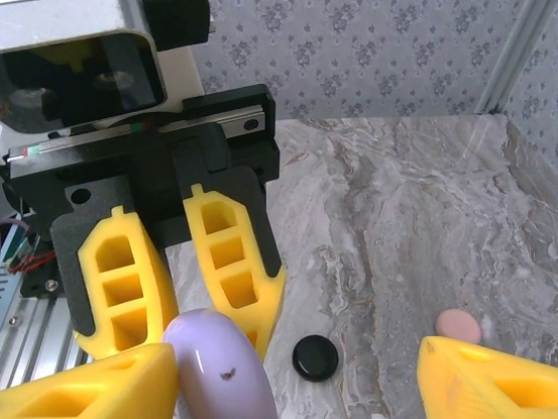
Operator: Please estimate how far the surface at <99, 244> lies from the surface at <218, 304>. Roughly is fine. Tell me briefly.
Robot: Looks like 4 cm.
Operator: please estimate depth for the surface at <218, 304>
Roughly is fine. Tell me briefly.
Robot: Roughly 12 cm.
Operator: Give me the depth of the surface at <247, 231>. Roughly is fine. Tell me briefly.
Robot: Maybe 13 cm.
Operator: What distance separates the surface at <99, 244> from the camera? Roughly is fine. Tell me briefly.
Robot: The depth is 12 cm.
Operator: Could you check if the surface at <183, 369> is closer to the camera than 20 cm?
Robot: Yes
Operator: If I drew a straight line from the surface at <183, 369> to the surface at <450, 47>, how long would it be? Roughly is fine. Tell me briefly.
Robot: Straight line: 81 cm.
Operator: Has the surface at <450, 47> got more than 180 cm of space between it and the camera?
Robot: No
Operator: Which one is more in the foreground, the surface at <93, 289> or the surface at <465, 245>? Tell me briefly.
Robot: Closer: the surface at <93, 289>
